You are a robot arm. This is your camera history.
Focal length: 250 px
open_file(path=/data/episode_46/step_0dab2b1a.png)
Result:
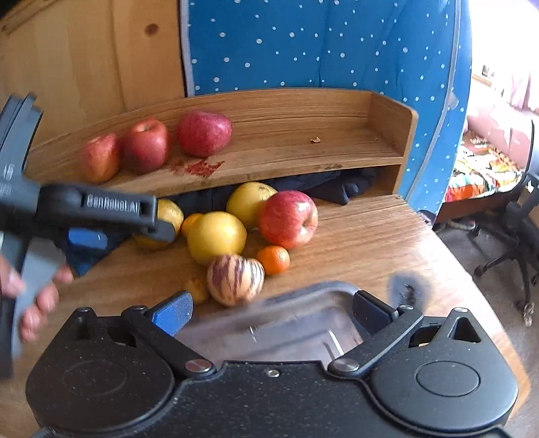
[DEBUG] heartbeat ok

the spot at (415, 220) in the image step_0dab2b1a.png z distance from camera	32.1 centimeters
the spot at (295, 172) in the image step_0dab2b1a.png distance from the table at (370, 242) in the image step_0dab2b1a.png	12.6 centimeters
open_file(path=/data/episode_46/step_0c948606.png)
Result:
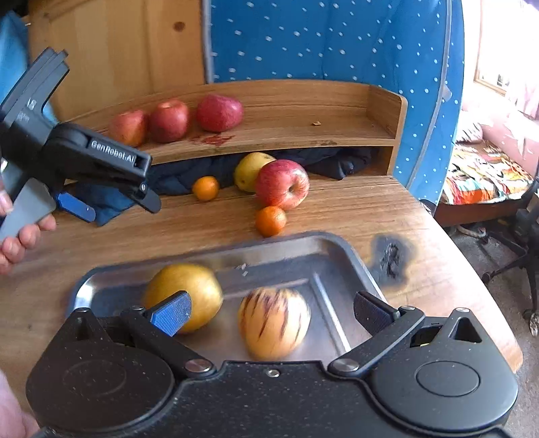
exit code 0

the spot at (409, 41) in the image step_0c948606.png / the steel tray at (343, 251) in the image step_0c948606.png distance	39.5 centimeters
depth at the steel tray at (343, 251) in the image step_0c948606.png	25.1 centimeters
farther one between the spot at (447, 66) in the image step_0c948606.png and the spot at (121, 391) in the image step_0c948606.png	The spot at (447, 66) in the image step_0c948606.png
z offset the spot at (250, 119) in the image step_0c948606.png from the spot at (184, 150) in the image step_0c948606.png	7.6 centimeters
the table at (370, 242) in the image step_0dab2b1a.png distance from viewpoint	29.1 centimeters
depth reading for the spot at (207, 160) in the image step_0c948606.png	34.7 centimeters
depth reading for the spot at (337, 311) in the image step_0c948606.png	21.4 centimeters
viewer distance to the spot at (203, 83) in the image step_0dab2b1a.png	29.4 centimeters
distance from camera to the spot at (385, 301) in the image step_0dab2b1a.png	23.3 centimeters
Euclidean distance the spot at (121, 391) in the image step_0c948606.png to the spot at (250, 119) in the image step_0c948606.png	41.7 centimeters
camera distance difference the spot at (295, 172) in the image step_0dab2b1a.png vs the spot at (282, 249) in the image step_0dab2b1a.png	4.6 centimeters
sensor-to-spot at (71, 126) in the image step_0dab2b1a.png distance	26.9 centimeters
